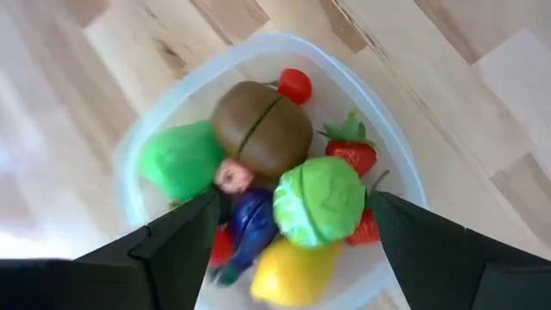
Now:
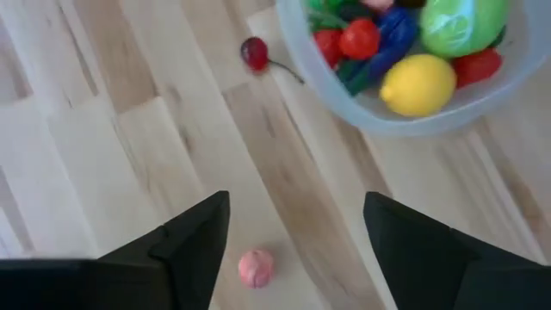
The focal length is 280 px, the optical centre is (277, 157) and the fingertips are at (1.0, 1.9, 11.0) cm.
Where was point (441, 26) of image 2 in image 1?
[285, 230]
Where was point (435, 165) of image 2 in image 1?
out of view
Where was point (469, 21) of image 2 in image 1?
[308, 231]
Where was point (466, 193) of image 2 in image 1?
out of view
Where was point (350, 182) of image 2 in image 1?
out of view
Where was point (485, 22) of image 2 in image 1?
[327, 226]
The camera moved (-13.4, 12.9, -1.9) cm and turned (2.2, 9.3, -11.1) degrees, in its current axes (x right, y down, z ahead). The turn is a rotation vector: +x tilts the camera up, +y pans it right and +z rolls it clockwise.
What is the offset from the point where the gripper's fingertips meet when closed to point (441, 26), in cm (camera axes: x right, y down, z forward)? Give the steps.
Same point in image 1: (285, 230)
Lens distortion: small
Corrected for the turn = (285, 230) rotated by (-2.2, -9.3, 11.1) degrees = (224, 238)
Parallax in x = 224 - 441 = -217 px
Pixels from centre = 224 - 277 = -53 px
Depth = (focal length · move right - pixels from centre · move ahead) / parallax = (280 · (-13.4) - (-53) · (-1.9)) / (-217) = (-3752 - 100.7) / (-217) = -3852.7 / (-217) = 17.8 cm
Right of the camera ≈ 10.6 cm
Down from the camera ≈ -8.4 cm
Offset = (right, down, depth) - fingertips = (10.6, -8.4, 17.8) - (1.0, 1.9, 11.0) = (9.6, -10.3, 6.8) cm
Between the fingers? no
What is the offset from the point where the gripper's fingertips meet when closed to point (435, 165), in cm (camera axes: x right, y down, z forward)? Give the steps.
Same point in image 1: out of view, so can't triangulate
Depth ≈ 22.1 cm
Right of the camera = (x - centre x) · depth / focal length = (435 - 277) · 22.1 / 280 = 12.5 cm
Down from the camera = (y - centre y) · depth / focal length = (165 - 157) · 22.1 / 280 = 0.6 cm
Offset = (right, down, depth) - fingertips = (12.5, 0.6, 22.1) - (1.0, 1.9, 11.0) = (11.5, -1.3, 11.1) cm
Between the fingers? no
